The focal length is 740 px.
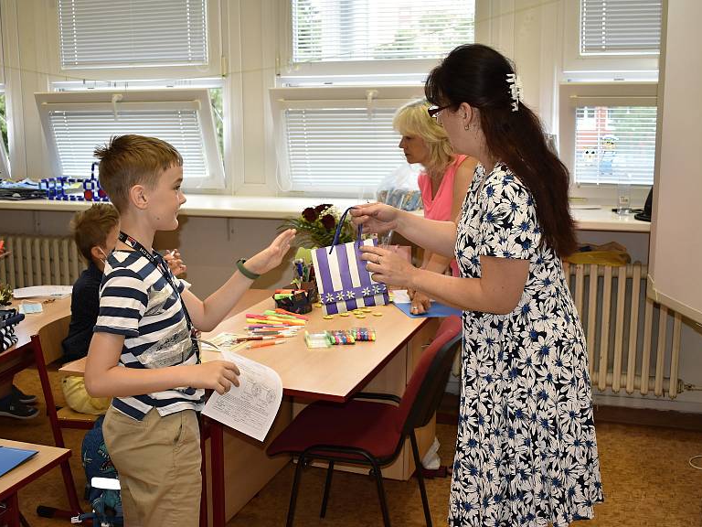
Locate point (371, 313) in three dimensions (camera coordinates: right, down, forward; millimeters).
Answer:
(82, 199, 2969)

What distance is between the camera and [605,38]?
3931mm

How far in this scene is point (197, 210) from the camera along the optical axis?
4141 millimetres

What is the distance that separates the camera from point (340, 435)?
2.49 meters

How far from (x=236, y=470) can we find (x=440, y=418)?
138cm

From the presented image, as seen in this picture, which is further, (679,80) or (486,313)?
(679,80)

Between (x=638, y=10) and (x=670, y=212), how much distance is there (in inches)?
64.3

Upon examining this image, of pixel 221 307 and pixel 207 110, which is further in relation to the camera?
pixel 207 110

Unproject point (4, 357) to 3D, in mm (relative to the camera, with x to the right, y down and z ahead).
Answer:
(-1246, 337, 2667)

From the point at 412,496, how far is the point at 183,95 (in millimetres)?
2860

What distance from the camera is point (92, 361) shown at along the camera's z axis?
5.53 feet

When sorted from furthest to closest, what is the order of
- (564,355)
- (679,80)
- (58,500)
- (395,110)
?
(395,110) > (58,500) > (679,80) > (564,355)

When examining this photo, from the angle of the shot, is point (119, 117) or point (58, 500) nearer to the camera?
point (58, 500)

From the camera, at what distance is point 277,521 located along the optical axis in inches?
114

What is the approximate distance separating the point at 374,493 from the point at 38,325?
1.55m

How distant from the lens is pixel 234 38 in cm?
459

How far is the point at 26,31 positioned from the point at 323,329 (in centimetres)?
356

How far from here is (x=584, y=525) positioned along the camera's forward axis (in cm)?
285

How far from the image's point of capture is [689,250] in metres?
2.55

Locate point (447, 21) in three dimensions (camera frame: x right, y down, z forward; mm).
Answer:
(541, -1356, 4174)

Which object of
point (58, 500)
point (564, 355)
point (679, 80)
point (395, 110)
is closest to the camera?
point (564, 355)

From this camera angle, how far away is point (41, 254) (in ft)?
16.4

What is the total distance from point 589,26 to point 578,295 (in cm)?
143
